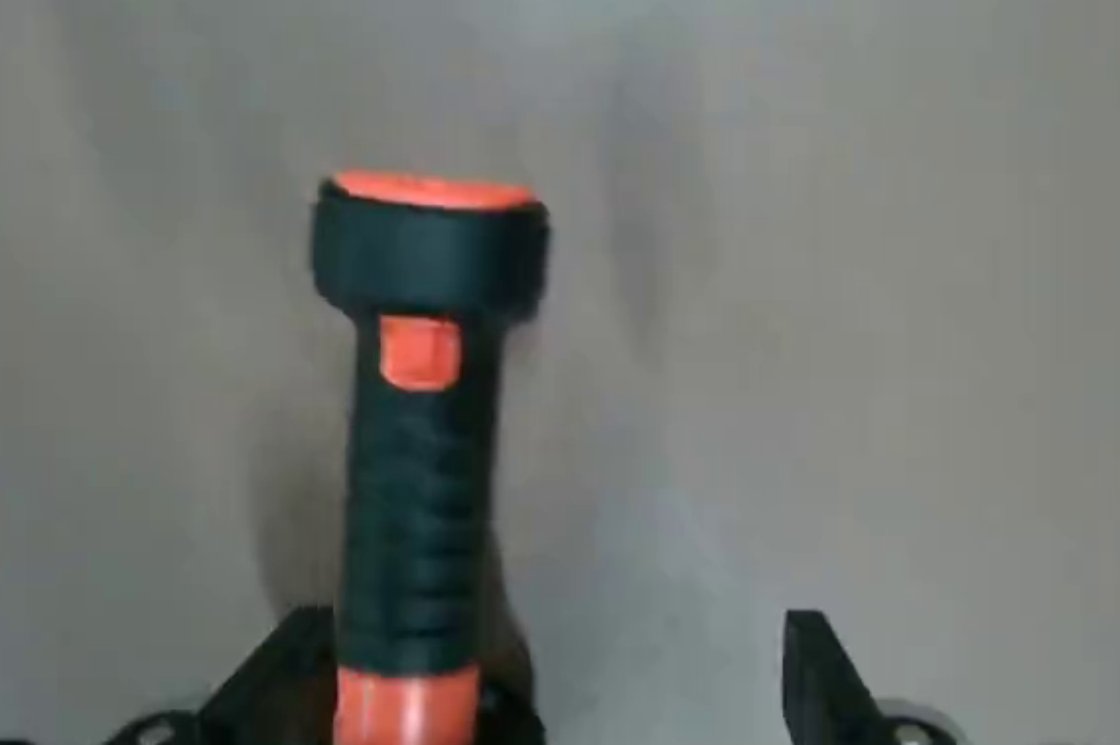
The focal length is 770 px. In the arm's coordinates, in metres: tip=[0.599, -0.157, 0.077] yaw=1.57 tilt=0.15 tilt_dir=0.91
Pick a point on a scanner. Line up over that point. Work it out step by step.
Scanner: pixel (422, 479)
Spot straight below the gripper: (552, 487)
Error right in the image: about -0.028 m
Error up in the image: about 0.028 m
Image right, in the arm's axes = (cos(yaw), sin(yaw)) = (cos(1.57), sin(1.57)) = (0.001, 1.000)
Image up, in the arm's axes = (-sin(yaw), cos(yaw)) = (-1.000, 0.001)
Move = error right * image right + error up * image up = -0.028 * (0.001, 1.000) + 0.028 * (-1.000, 0.001) = (-0.028, -0.028) m
Target = tip + move = (0.599, -0.157) + (-0.028, -0.028) = (0.571, -0.185) m
Distance to move = sqrt((-0.028)^2 + (-0.028)^2) = 0.040 m
Lined up before moving (within 0.02 m)? 0.040 >= 0.02, so no
